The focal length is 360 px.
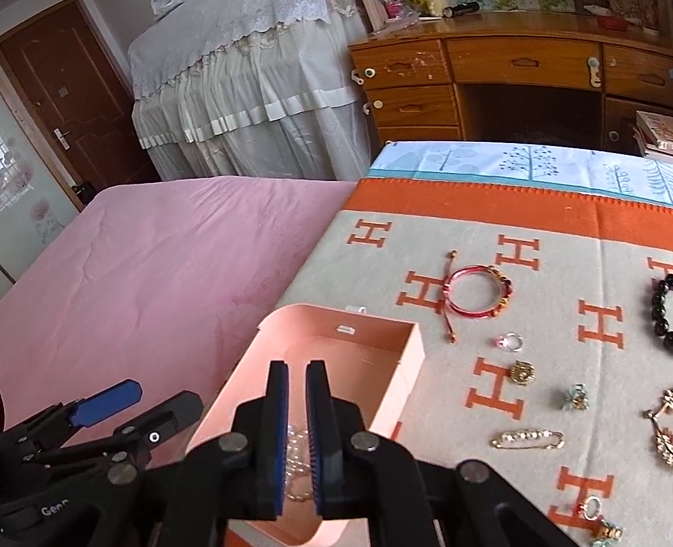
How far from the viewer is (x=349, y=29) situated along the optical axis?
1160 mm

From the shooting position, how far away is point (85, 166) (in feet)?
7.933

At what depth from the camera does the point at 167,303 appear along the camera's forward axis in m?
0.677

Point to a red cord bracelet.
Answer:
(475, 288)

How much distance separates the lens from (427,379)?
0.272m

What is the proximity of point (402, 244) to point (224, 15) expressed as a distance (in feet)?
4.851

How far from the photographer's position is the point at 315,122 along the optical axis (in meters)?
1.289

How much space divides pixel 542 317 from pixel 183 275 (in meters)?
0.685

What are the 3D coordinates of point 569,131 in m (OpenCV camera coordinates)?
(0.819, -0.484, 0.977)

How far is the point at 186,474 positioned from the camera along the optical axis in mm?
61

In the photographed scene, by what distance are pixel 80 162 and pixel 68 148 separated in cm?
16.5

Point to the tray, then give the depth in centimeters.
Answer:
(351, 349), 31.2 centimeters

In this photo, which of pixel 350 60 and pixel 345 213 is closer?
pixel 345 213

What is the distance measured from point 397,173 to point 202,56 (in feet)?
4.599

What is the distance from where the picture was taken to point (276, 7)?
1.075 meters

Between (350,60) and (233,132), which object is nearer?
(350,60)

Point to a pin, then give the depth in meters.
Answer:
(525, 440), 0.209 meters

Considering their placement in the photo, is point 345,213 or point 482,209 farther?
point 345,213

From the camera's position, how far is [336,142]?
130.7 cm

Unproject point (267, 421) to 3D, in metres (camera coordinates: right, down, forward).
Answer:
(-0.017, 0.038, 0.084)
